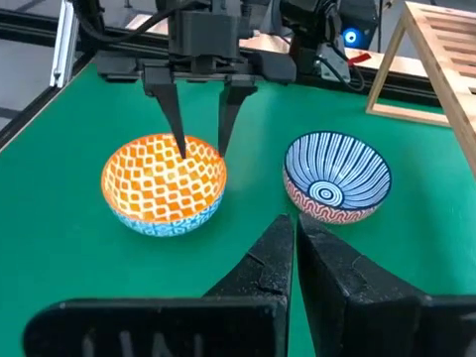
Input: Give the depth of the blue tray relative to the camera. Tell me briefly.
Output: I can't answer that: there isn't a blue tray in the photo.
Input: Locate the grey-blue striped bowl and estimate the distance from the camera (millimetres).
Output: (337, 178), 401 mm
